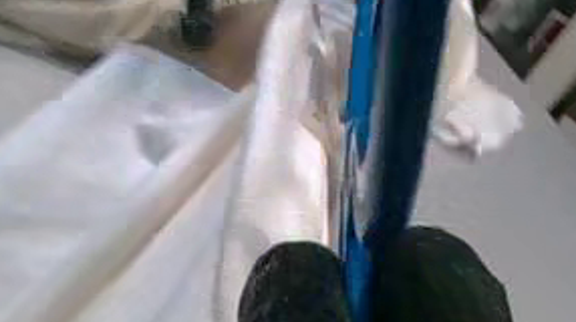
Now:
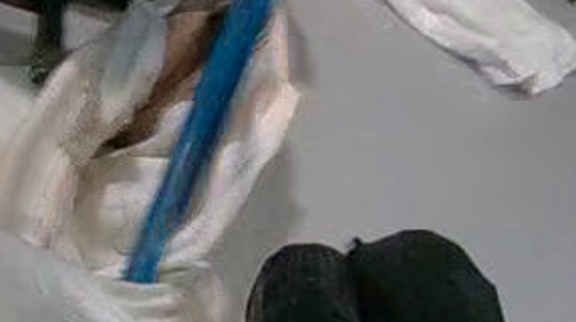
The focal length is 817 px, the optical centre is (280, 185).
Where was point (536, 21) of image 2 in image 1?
[483, 88]
